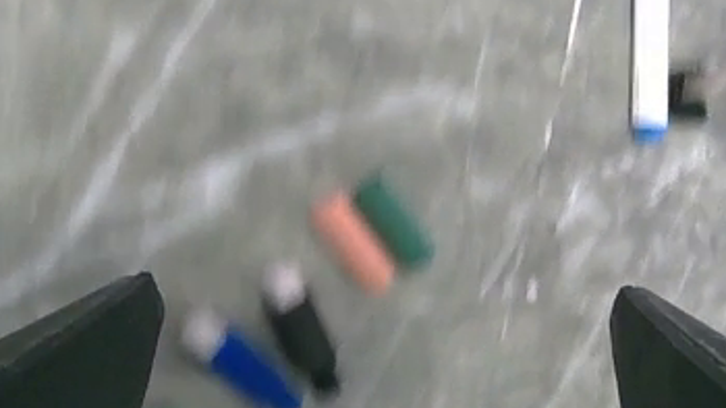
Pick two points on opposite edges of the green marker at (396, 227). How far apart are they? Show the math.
Physical span ≈ 3.2 cm
Edge pixels: (363, 183), (424, 264)
Span in pixels = √((424 − 363)² + (264 − 183)²) = 101 px
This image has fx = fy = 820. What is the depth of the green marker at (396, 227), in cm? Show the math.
Depth = focal length × physical span ÷ span in pixels = 820 × 3.2 ÷ 101 = 26.0 cm
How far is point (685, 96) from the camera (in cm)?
31.5
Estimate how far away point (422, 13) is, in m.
0.259
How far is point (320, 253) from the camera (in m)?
0.244
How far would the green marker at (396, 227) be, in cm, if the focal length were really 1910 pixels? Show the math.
Depth = focal length × physical span ÷ span in pixels = 1910 × 3.2 ÷ 101 = 60.5 cm
